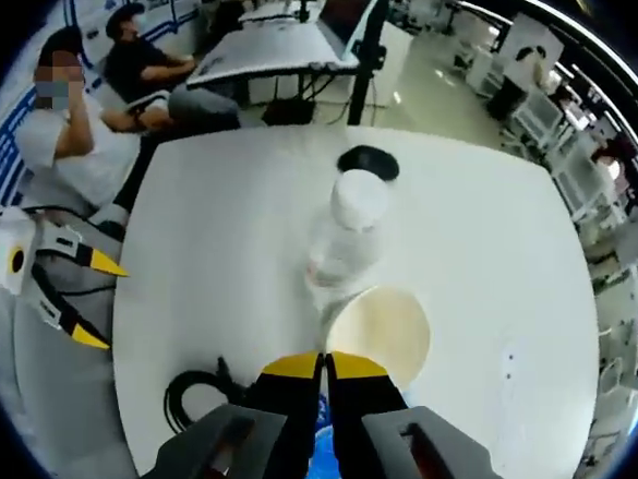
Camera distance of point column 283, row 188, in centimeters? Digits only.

33.7

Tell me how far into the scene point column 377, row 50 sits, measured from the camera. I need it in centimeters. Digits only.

34.8

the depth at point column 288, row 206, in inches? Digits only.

12.7

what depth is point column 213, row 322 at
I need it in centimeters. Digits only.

24.4

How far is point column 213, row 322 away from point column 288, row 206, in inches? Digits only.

7.3

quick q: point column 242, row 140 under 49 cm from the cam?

yes

